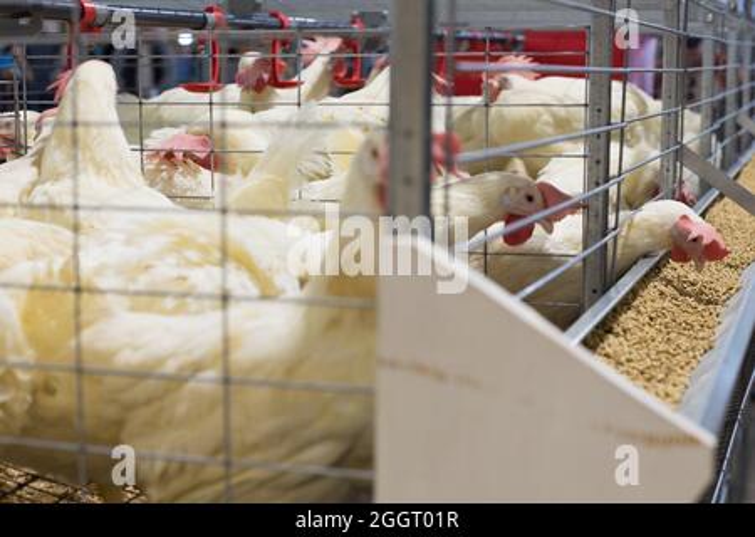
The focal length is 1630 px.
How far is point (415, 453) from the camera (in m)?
1.13
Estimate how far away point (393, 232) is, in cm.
113.8
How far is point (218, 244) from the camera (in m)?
1.36
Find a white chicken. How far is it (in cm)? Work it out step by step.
Pixel: (567, 244)
Edge pixels: (470, 264), (715, 230)
Size in pixels = √((715 − 470)² + (264 − 230)²) = 247 px
Real size ≈ 26.0 cm
Distance = focal length × real size ÷ size in pixels = 1630 × 26.0 ÷ 247 = 171.6 cm
